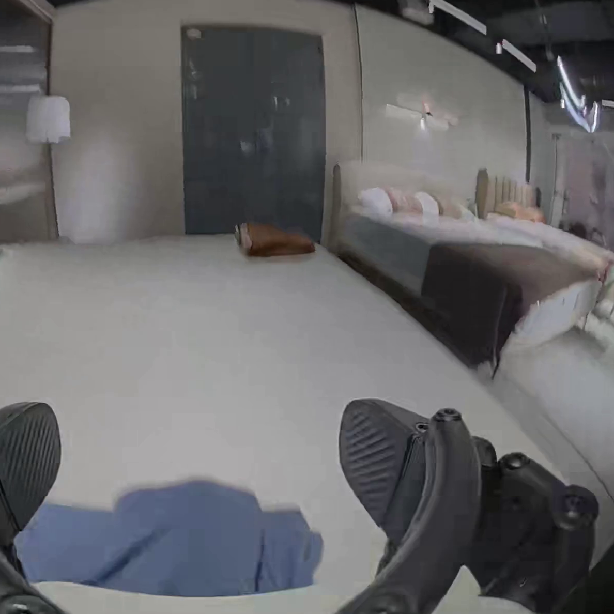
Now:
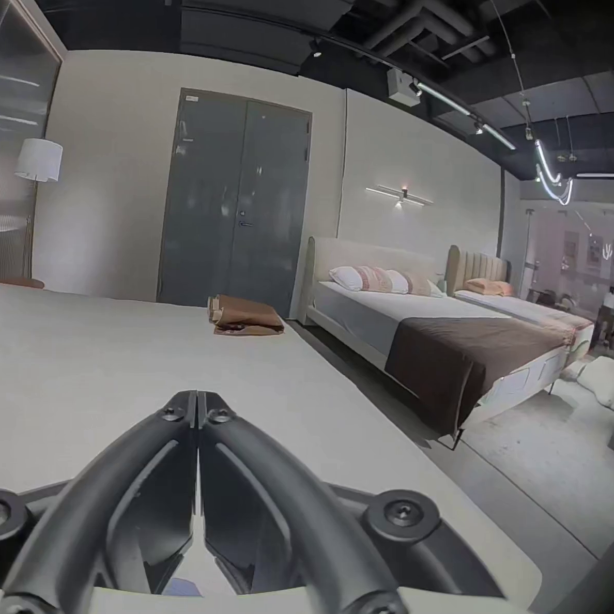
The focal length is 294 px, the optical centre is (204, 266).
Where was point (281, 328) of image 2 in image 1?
[312, 249]
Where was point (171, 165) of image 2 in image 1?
[183, 106]
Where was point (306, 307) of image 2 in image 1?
[337, 237]
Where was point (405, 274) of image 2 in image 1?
[435, 196]
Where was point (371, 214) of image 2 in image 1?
[395, 136]
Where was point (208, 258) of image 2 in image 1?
[232, 193]
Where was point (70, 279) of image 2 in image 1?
[97, 233]
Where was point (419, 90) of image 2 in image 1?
[431, 6]
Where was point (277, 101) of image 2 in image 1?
[284, 28]
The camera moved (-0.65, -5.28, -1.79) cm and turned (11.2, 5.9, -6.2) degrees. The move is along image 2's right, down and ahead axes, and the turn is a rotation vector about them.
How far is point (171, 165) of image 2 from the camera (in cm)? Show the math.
Same point in image 1: (183, 106)
Lens distortion: too large to triangulate
Depth by eye ≈ 282.5 cm
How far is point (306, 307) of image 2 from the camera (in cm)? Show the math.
Same point in image 1: (337, 237)
Lens distortion: too large to triangulate
Depth by eye ≈ 298.9 cm
